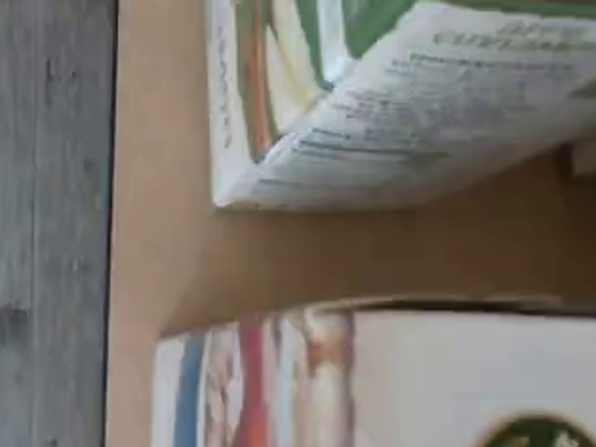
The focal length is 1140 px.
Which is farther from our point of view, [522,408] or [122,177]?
[122,177]

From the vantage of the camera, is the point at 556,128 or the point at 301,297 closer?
the point at 556,128

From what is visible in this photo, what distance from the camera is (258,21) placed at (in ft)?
0.804

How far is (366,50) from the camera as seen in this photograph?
6.76 inches

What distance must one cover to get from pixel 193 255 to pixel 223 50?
71 mm

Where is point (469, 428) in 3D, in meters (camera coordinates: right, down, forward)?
(0.020, 0.024, 0.136)

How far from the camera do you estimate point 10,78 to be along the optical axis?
1.364 ft

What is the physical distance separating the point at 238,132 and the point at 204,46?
79mm

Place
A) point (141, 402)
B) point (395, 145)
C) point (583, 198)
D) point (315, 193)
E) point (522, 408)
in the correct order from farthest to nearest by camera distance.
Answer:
point (583, 198) → point (141, 402) → point (315, 193) → point (395, 145) → point (522, 408)

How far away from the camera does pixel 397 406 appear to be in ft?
0.444

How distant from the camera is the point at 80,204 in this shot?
413 millimetres

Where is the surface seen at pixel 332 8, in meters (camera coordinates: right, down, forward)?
(0.005, -0.034, 0.184)

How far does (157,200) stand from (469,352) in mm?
211

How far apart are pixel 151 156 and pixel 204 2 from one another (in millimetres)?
50

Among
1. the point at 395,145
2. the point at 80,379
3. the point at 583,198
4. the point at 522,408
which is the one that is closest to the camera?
the point at 522,408

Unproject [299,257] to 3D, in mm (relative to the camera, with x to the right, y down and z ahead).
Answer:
(1, 10, 341)

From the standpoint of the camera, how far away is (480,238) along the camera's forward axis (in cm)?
35.1

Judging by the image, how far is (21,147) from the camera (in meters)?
0.413

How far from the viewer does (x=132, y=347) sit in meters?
0.332

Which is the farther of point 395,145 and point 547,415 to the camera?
point 395,145

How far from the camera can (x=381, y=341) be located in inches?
5.37

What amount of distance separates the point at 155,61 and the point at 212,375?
154 mm

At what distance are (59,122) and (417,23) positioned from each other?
0.280m
